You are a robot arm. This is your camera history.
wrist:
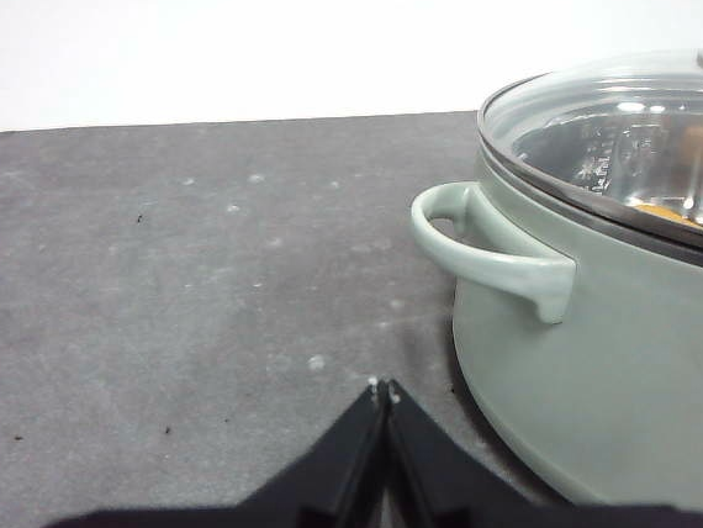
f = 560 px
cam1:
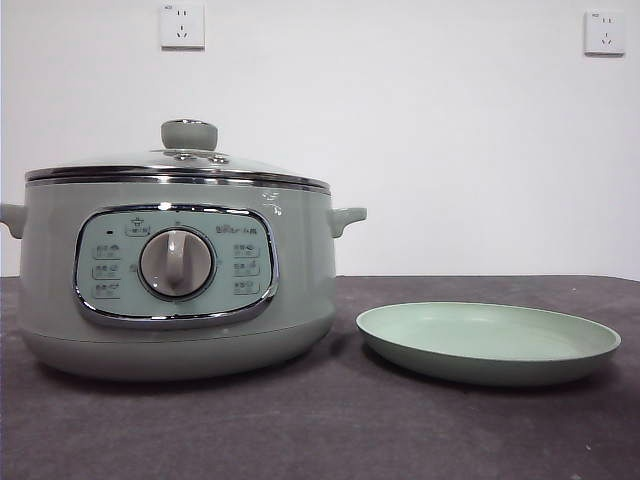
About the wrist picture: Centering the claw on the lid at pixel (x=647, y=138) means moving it 149mm to the right and 38mm up.
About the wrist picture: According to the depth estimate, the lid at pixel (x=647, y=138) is 320mm from the camera.
